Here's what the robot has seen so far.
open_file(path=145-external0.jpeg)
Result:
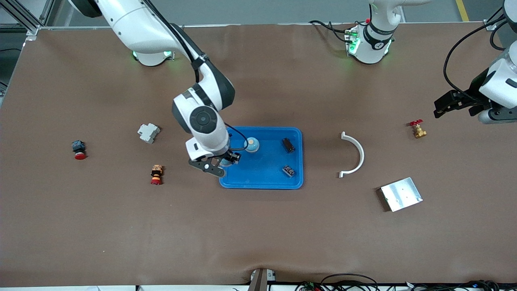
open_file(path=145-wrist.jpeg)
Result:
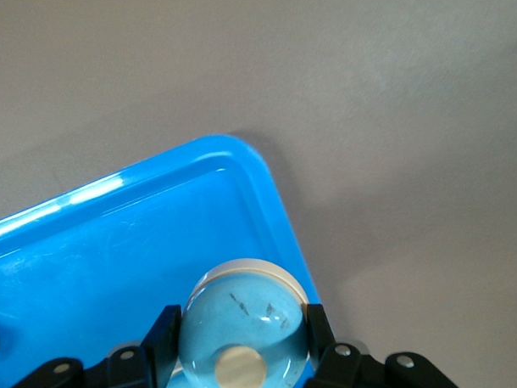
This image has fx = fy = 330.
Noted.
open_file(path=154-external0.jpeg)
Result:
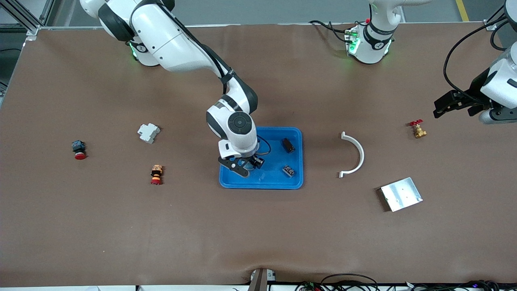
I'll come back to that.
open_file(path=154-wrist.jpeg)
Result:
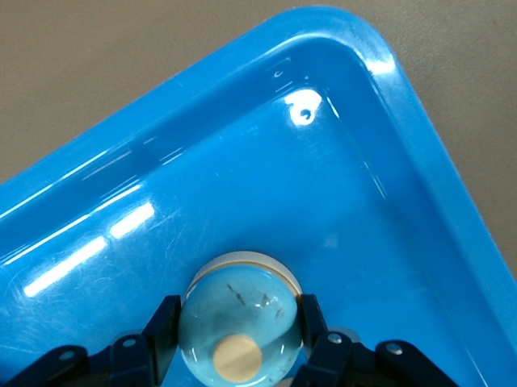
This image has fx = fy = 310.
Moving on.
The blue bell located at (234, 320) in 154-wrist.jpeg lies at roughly one hundred twenty-seven millimetres from the camera.
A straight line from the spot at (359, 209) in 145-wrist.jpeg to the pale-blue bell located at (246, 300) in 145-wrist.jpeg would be one hundred fifty-five millimetres long.
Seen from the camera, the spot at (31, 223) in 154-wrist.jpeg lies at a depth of one hundred forty-nine millimetres.
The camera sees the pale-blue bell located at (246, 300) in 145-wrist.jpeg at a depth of one hundred thirty-two millimetres.
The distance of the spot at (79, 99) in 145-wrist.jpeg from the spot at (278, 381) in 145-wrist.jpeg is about two hundred thirty-seven millimetres.
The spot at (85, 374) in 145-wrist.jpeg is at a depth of one hundred seven millimetres.
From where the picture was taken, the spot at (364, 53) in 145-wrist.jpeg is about two hundred forty-three millimetres away.
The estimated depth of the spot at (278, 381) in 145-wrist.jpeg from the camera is one hundred twenty-eight millimetres.
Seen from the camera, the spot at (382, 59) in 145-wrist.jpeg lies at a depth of two hundred forty-four millimetres.
